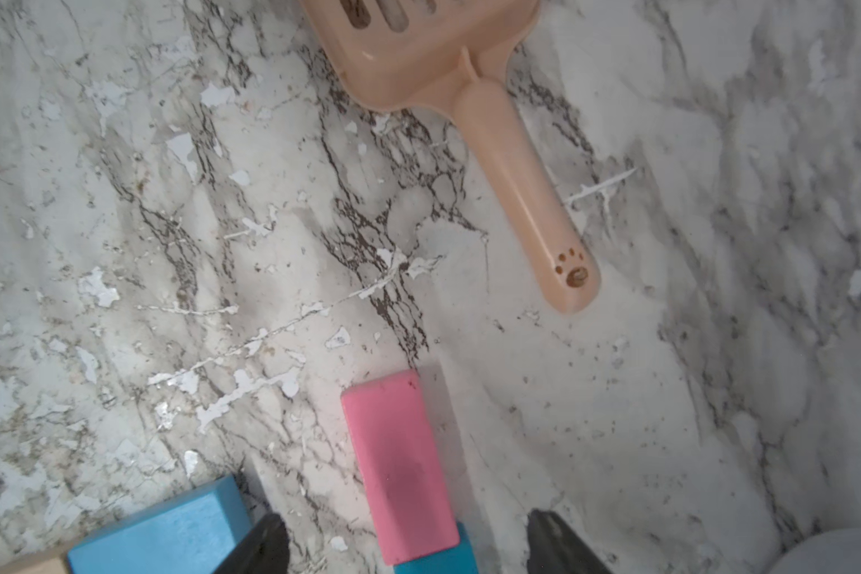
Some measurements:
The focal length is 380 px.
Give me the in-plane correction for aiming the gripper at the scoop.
0.5 cm right, 10.8 cm up
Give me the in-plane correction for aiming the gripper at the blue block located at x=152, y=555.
9.0 cm left, 4.2 cm down
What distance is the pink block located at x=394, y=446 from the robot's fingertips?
around 4.1 cm
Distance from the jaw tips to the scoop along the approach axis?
around 8.6 cm
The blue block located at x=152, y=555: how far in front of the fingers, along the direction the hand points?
around 2.3 cm
